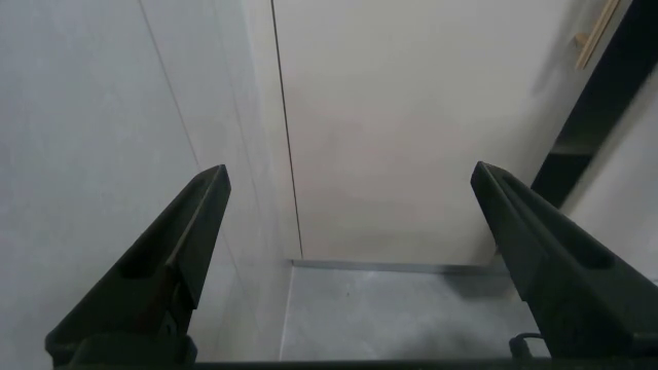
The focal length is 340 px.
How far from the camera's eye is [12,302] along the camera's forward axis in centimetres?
12.9

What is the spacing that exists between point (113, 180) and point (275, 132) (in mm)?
364

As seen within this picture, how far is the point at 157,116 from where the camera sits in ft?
0.734

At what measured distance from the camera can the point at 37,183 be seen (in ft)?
0.451

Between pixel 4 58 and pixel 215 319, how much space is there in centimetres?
28.8

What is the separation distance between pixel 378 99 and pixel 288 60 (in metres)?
0.140

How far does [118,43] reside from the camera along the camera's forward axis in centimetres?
18.2

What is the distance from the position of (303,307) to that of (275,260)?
21.5 cm

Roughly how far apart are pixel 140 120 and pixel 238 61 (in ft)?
0.679

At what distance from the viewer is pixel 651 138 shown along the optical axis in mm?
457

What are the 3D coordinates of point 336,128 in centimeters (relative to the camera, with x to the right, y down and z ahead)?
(1.2, -9.6, 52.8)

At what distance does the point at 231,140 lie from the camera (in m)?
0.369

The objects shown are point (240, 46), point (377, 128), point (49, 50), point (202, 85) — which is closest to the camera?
point (49, 50)

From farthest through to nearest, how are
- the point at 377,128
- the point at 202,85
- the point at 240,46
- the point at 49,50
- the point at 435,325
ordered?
the point at 435,325, the point at 377,128, the point at 240,46, the point at 202,85, the point at 49,50

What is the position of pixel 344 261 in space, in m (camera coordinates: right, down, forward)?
(0.037, 0.164, 0.769)

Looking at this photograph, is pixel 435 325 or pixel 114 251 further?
pixel 435 325

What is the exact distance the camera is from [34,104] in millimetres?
135

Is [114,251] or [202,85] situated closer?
[114,251]

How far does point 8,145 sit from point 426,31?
1.381 ft

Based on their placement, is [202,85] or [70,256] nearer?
[70,256]

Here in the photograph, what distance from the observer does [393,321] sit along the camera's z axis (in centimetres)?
76.2

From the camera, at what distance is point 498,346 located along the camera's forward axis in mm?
724

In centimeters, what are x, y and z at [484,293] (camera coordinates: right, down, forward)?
(38.0, 25.3, 81.2)
